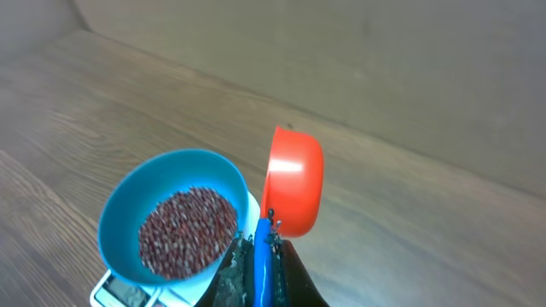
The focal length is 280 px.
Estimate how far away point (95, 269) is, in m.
0.37
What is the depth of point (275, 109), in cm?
55.6
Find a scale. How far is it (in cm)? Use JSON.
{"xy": [114, 293], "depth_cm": 33.6}
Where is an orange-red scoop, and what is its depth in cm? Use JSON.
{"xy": [293, 188], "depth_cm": 14.2}
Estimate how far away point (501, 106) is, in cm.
34.3
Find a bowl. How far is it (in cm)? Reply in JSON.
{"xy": [184, 169], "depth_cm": 37.8}
